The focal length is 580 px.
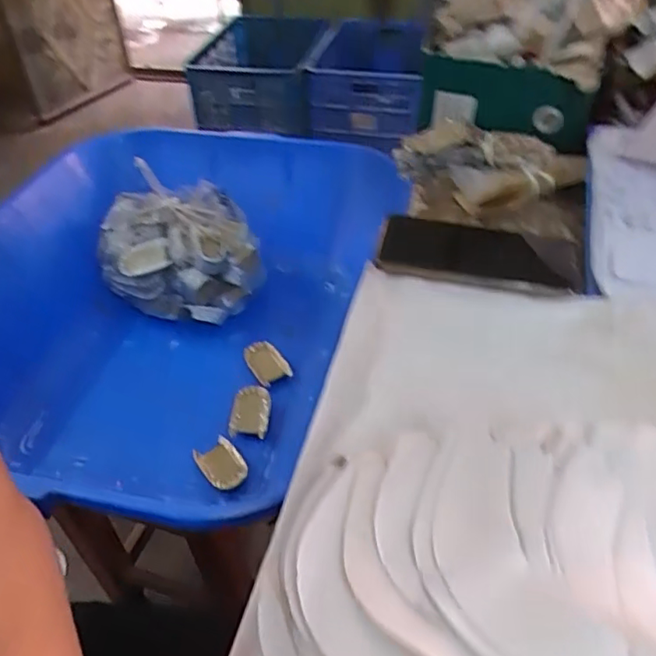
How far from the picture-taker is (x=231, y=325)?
2.542 feet

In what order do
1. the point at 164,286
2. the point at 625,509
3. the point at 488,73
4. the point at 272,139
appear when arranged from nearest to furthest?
1. the point at 625,509
2. the point at 488,73
3. the point at 164,286
4. the point at 272,139

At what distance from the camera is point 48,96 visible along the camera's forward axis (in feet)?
7.405

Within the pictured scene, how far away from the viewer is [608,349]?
0.399 meters

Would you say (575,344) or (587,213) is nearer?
(575,344)

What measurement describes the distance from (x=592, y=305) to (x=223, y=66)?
185.0cm

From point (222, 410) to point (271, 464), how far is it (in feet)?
0.344

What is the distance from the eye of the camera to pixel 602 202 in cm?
51.5

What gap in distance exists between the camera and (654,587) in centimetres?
23.5

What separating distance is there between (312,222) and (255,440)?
0.359m

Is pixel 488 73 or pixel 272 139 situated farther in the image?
pixel 272 139

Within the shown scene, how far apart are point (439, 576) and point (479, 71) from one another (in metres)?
0.507

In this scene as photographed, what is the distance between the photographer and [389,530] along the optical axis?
0.261m

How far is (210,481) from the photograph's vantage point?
0.611 meters

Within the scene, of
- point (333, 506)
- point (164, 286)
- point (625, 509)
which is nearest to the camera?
point (625, 509)

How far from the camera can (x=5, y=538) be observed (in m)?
0.274

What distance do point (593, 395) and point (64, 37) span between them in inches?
92.46

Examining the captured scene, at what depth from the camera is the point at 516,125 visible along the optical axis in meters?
0.630

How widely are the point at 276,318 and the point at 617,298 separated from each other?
1.477 feet

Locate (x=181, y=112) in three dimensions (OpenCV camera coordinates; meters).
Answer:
(-0.547, -0.807, 2.164)

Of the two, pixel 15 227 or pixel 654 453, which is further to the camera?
pixel 15 227

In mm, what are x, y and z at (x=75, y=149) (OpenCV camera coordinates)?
(-355, -252, 813)

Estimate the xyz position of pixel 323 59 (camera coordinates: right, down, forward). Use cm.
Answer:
(-1.4, -88.7, 190.9)
